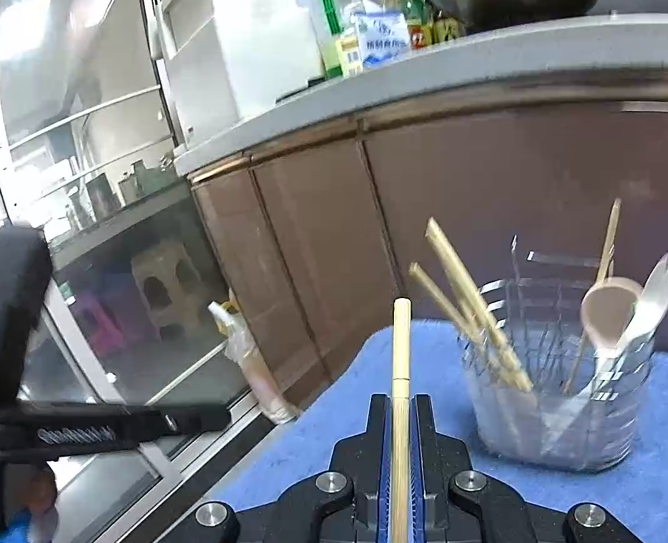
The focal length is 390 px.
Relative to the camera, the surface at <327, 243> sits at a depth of 0.597 m.
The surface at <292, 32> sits 0.645 m from the camera.
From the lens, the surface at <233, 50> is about 0.571 m away.
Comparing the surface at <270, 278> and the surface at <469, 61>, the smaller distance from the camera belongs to the surface at <469, 61>.
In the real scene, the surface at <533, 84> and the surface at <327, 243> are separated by 0.383 m, point to point.
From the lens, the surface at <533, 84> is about 0.290 m away.
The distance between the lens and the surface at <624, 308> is 0.199 m.
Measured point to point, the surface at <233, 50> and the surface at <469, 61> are 0.434 m apart.
